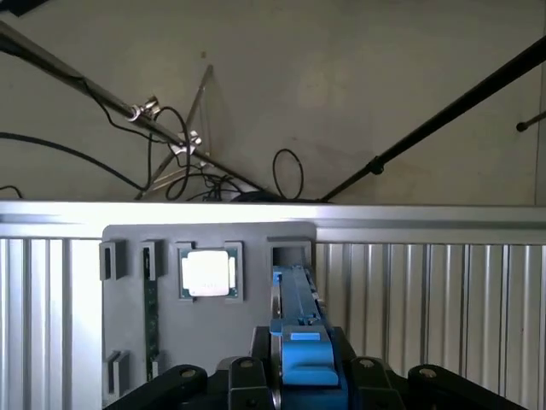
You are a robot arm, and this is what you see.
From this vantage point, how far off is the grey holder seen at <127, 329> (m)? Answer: 0.325
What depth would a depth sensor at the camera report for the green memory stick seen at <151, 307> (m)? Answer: 0.316
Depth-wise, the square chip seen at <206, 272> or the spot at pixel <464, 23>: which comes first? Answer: square chip seen at <206, 272>
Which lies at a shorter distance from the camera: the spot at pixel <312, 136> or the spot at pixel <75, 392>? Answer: spot at pixel <75, 392>
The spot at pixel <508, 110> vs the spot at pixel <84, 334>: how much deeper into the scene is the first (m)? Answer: 0.849
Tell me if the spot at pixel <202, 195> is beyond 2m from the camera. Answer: No
